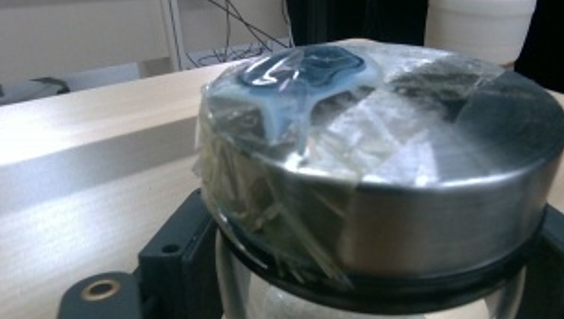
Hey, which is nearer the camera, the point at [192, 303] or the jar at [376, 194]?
jar at [376, 194]

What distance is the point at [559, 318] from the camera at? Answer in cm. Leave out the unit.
6.9

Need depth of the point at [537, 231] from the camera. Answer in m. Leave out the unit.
0.064

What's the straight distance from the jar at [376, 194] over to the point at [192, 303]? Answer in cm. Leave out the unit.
4.3

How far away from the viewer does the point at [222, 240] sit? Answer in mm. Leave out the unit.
77

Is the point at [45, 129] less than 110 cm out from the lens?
Yep.

